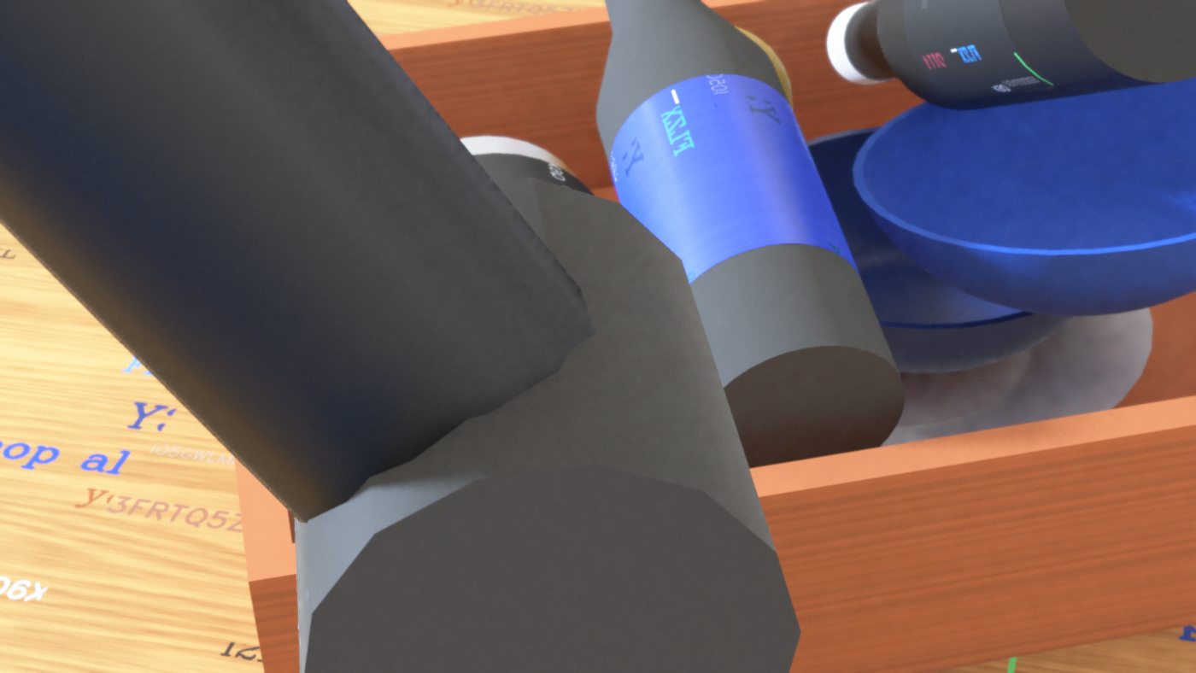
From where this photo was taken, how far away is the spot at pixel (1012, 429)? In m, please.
Depth: 0.583 m.
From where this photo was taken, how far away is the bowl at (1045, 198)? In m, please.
Depth: 0.730 m.
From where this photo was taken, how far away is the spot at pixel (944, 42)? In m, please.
Depth: 0.660 m.
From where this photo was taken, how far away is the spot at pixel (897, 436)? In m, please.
Depth: 0.684 m.
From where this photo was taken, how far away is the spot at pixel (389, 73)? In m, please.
Depth: 0.334 m.
